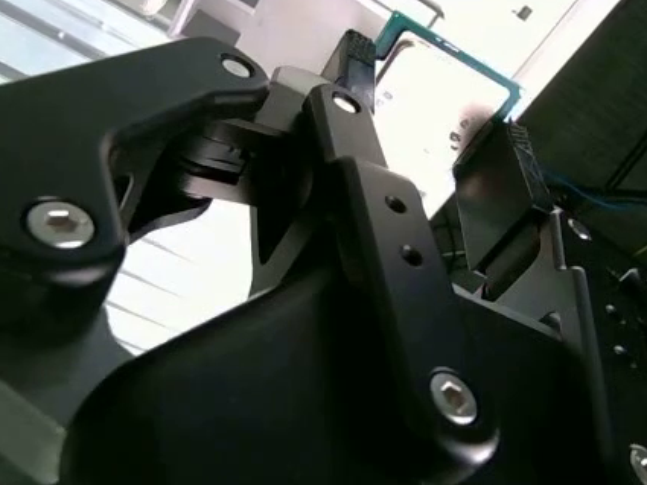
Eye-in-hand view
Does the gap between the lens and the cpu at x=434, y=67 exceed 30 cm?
no
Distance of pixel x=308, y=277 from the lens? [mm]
Approximately 84 mm.
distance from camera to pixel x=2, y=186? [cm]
Its depth is about 6.9 cm.
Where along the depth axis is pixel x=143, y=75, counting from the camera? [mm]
About 96 mm.
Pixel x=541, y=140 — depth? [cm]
Close to 129.6 cm.
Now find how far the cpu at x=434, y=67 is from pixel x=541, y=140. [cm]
I'd say 125.5 cm.
